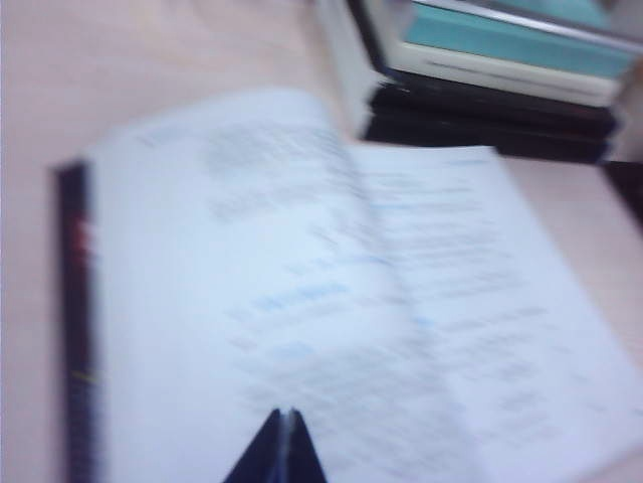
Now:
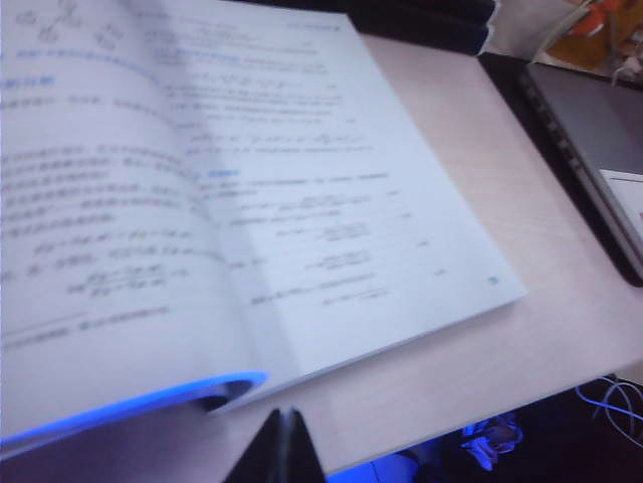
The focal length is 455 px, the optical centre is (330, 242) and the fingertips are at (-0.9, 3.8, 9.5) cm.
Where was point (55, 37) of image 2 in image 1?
[338, 247]
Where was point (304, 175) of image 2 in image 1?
[480, 317]
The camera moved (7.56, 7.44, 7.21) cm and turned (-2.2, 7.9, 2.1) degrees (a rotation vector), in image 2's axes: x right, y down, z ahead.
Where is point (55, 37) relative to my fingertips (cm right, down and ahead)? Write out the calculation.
Match in image 1: (338, 247)
Lens distortion: small
Corrected for the turn = (338, 247) rotated by (2.2, -7.9, -2.1) degrees = (275, 230)
Parallax in x = 275 - 55 = 220 px
Pixels from centre = 275 - 330 = -55 px
Depth = (focal length × move right - pixels from centre × move ahead) / parallax = (455 × 7.56 - (-55) × 7.21) / 220 = (3439.8 - (-396.55)) / 220 = 3836.35 / 220 = 17.4 cm
Right of the camera = (x - centre x) × depth / focal length = (55 - 330) × 17.4 / 455 = -10.5 cm
Down from the camera = (y - centre y) × depth / focal length = (37 - 242) × 17.4 / 455 = -7.8 cm
Offset = (right, down, depth) - fingertips = (-10.5, -7.8, 17.4) - (-0.9, 3.8, 9.5) = (-9.6, -11.6, 7.9) cm
Between the fingers? no
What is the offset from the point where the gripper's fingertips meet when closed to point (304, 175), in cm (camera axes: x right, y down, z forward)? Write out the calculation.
Match in image 1: (480, 317)
Lens distortion: small
Corrected for the turn = (480, 317) rotated by (2.2, -7.9, -2.1) degrees = (415, 293)
Parallax in y = 293 - 175 = 118 px
Pixels from centre = 293 - 242 = 51 px
Depth = (focal length × move down - pixels from centre × move ahead) / parallax = (455 × 7.44 - 51 × 7.21) / 118 = (3385.2 - 367.71) / 118 = 3017.49 / 118 = 25.6 cm
Right of the camera = (x - centre x) × depth / focal length = (304 - 330) × 25.6 / 455 = -1.5 cm
Down from the camera = (y - centre y) × depth / focal length = (175 - 242) × 25.6 / 455 = -3.8 cm
Offset = (right, down, depth) - fingertips = (-1.5, -3.8, 25.6) - (-0.9, 3.8, 9.5) = (-0.6, -7.6, 16.1) cm
Between the fingers? no
